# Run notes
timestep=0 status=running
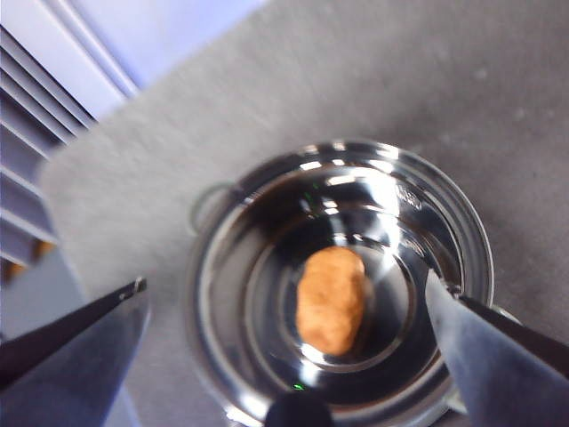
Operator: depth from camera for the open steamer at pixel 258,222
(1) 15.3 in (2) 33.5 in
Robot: 1
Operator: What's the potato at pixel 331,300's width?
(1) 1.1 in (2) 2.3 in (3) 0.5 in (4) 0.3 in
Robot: 2
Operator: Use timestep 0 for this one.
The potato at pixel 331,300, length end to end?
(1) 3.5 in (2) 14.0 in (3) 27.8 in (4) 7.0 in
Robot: 1
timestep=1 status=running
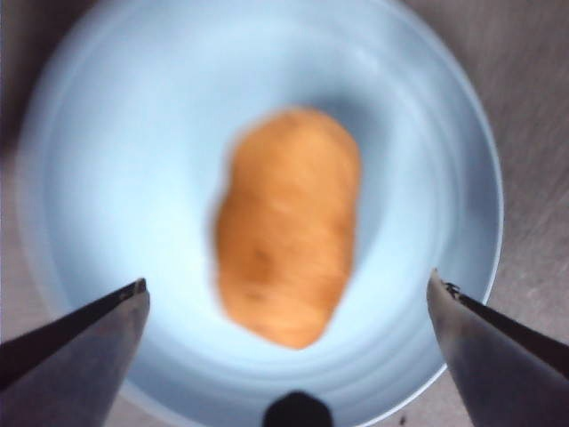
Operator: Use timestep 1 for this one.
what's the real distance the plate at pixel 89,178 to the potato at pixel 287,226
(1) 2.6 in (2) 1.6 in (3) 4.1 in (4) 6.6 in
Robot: 3
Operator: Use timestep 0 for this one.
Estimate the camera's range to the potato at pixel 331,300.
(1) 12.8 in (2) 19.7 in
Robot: 1
